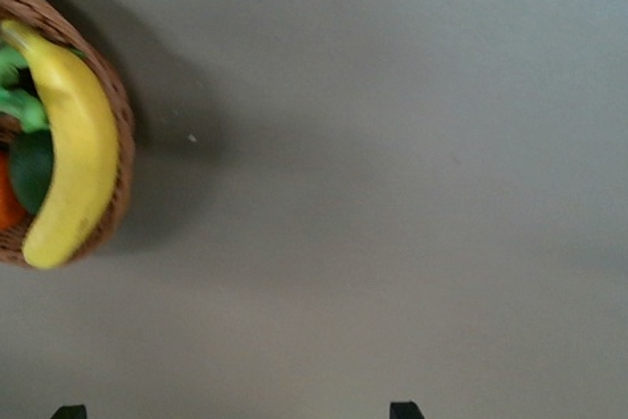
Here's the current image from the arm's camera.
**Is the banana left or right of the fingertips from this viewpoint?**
left

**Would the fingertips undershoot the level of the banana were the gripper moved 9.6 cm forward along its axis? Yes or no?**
Yes.

